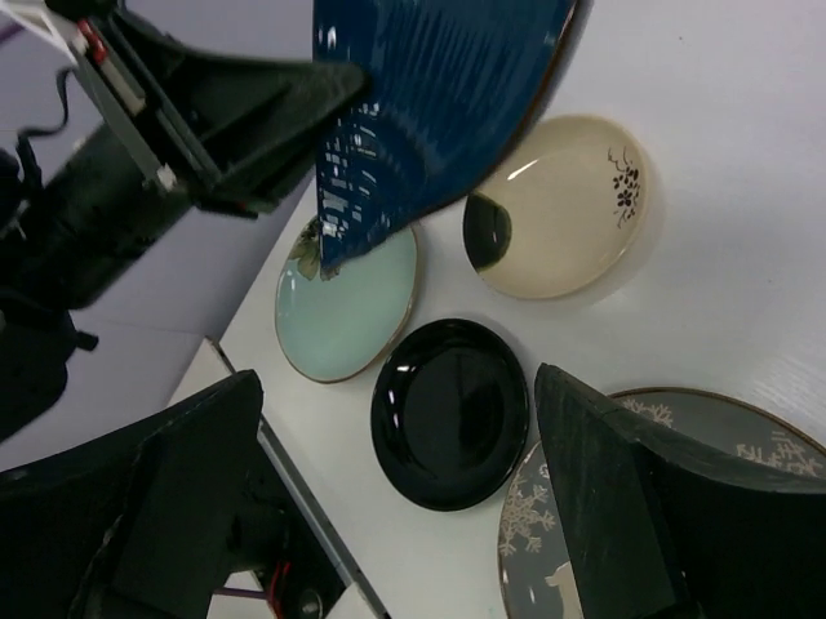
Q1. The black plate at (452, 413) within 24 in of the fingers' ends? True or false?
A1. true

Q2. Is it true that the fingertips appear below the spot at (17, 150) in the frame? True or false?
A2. true

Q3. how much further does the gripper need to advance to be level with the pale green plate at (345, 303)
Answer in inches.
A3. 10.4 in

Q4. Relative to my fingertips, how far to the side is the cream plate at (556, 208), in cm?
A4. right by 11.7 cm

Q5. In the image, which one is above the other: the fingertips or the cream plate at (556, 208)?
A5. the cream plate at (556, 208)

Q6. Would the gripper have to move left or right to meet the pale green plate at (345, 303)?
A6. left

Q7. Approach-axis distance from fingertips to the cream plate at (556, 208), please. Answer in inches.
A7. 9.4 in

